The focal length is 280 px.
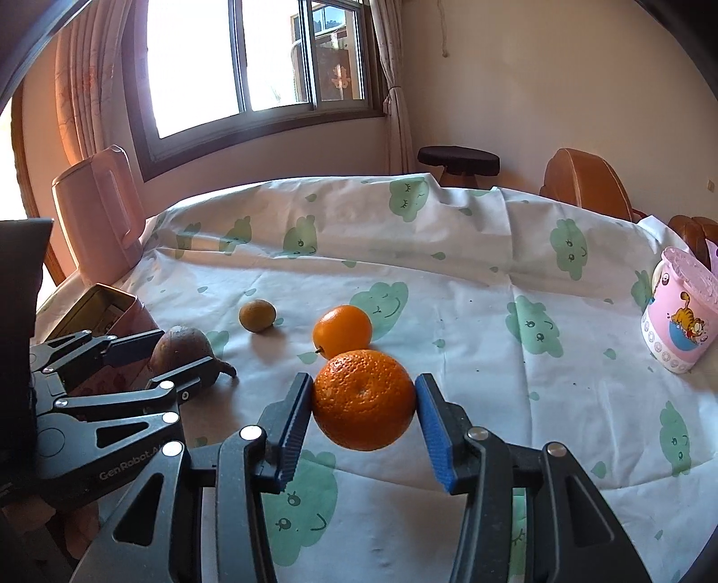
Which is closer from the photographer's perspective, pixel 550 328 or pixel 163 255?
pixel 550 328

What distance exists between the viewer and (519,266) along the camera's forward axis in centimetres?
22.4

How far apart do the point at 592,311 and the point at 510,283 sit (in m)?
0.088

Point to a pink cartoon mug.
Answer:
(677, 314)

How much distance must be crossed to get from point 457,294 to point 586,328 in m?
0.121

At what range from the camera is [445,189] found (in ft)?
0.885

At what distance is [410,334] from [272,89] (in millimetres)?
1674

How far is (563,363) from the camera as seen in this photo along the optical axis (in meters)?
0.153

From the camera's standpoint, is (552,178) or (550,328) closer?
(550,328)

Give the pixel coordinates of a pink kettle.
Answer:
[98, 210]

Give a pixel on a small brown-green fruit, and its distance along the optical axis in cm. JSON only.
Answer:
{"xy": [256, 315], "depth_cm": 19.9}

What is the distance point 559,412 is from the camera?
128 mm

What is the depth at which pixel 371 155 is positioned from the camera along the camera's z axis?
1.879 meters

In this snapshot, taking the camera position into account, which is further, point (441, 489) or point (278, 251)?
point (278, 251)

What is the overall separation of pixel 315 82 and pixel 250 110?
530 millimetres

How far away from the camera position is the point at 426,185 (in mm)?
267

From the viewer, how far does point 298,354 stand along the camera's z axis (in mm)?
188

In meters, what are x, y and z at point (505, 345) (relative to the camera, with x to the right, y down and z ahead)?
(0.100, 0.026, 0.173)

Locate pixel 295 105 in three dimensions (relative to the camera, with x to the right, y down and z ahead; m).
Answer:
(-0.399, -1.212, 1.277)

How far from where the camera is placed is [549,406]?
0.435ft
